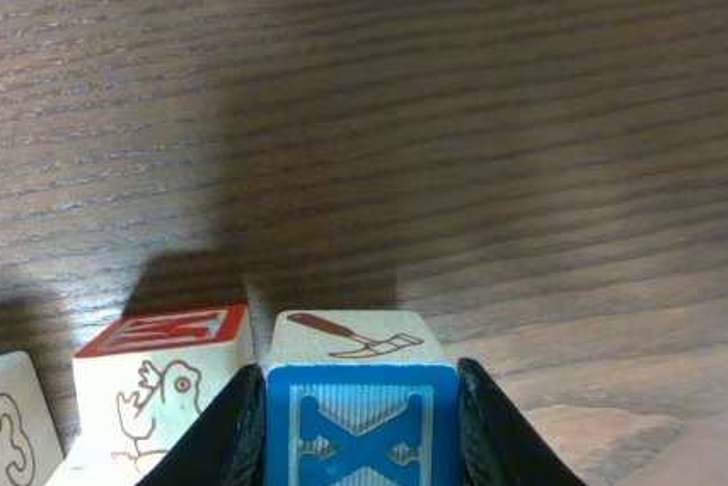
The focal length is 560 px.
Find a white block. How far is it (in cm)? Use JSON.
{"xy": [161, 362], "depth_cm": 10.0}
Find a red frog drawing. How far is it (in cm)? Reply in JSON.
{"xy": [164, 401], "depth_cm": 10.0}
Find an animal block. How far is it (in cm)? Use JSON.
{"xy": [362, 382], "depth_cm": 8.2}
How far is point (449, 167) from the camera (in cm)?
13.4
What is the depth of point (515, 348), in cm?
13.8
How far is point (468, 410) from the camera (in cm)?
8.1
